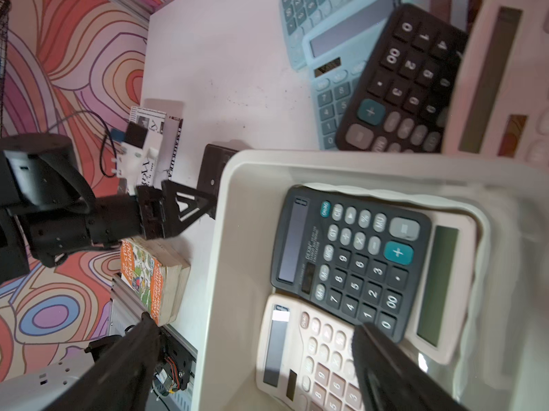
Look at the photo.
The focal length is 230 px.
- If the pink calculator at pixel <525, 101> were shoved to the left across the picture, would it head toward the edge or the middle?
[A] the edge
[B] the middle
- [B] the middle
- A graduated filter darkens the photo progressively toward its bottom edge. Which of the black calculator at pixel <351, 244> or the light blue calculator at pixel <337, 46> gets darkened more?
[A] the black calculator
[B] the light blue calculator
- [A] the black calculator
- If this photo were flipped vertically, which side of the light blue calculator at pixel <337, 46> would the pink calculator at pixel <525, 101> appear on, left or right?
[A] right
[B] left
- [A] right
